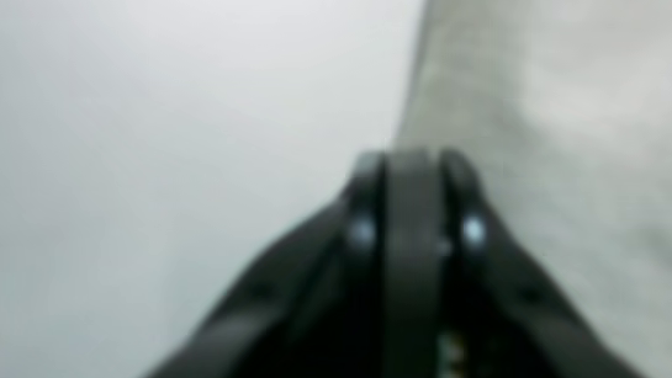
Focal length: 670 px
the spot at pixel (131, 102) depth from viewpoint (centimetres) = 13.6
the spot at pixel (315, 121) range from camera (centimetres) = 14.1
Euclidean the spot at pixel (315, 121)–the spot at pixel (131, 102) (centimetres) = 3.6
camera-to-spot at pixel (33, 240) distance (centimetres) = 13.1
